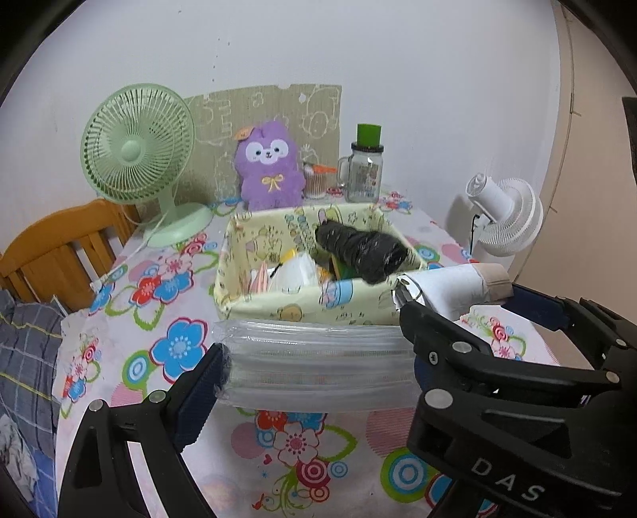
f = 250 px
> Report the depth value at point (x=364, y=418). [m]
Its depth is about 0.201m.
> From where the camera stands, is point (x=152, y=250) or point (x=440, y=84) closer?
Point (x=152, y=250), I think.
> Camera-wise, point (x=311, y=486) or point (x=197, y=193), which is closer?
Going with point (x=311, y=486).
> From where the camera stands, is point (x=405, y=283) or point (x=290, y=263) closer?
That would be point (x=405, y=283).
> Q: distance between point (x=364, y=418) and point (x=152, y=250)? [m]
About 0.475m apart.
